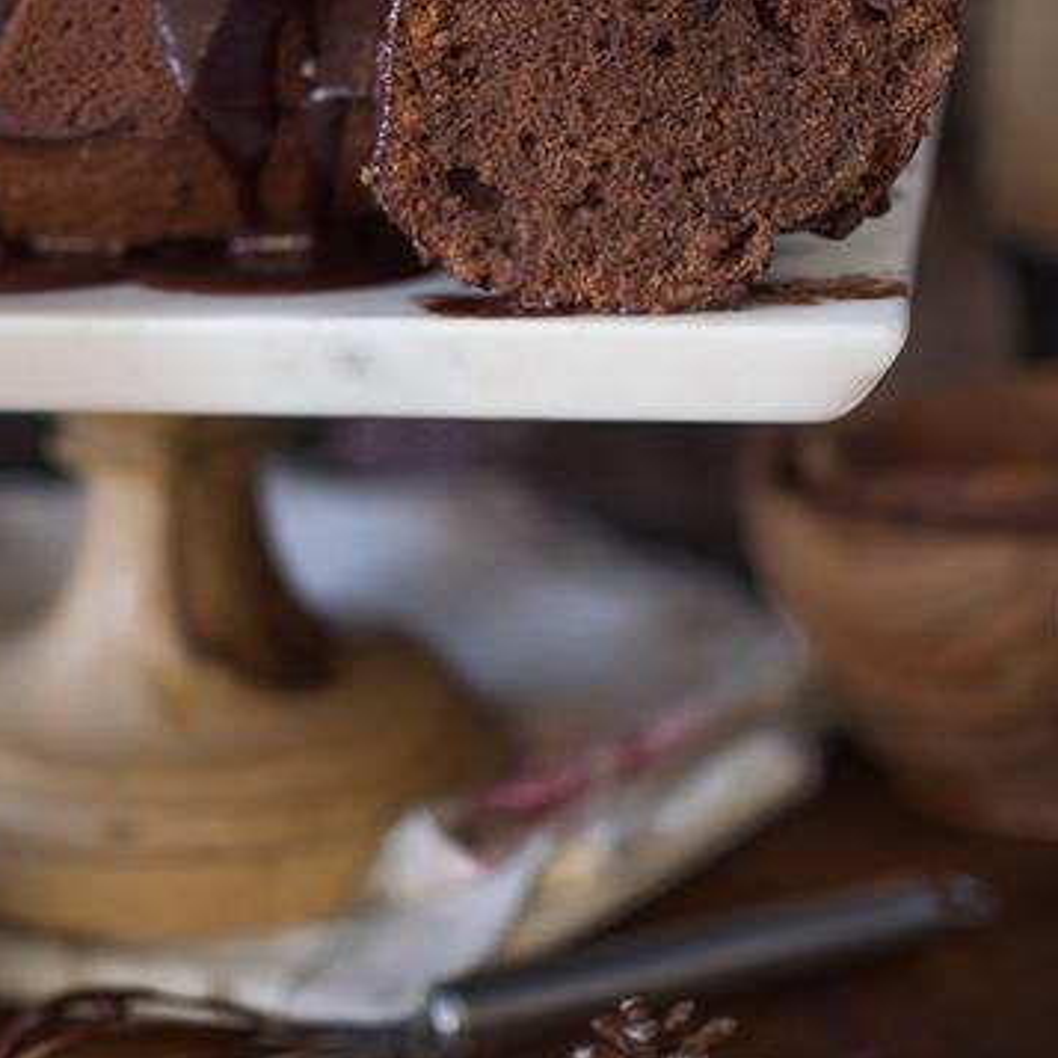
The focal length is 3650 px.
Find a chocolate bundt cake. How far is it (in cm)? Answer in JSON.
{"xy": [641, 48], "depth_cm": 52.5}
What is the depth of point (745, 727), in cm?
68.8
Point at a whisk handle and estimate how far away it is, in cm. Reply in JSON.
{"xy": [700, 958], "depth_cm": 59.4}
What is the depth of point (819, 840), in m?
0.667
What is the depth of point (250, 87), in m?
0.558
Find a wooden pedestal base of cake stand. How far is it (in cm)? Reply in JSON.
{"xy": [176, 718], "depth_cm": 63.6}
